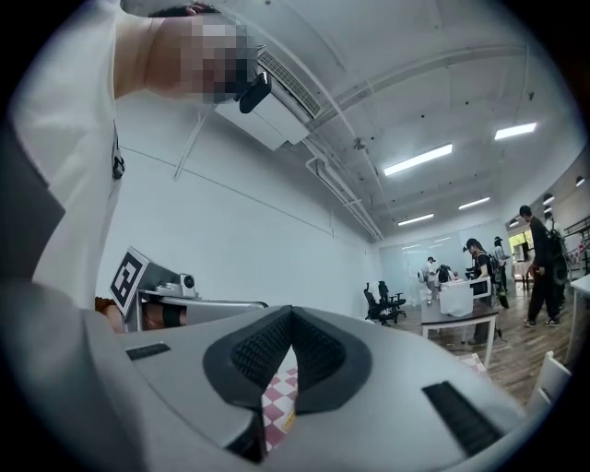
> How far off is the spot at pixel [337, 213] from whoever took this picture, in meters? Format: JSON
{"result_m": 3.030}
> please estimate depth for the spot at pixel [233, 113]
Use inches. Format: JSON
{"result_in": 42.8}
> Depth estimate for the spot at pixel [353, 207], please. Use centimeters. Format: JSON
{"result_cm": 275.0}
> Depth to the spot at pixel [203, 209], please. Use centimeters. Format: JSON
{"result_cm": 101.9}
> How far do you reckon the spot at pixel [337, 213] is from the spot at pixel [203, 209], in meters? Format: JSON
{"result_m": 2.685}
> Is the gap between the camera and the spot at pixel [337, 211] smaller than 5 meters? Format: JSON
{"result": true}
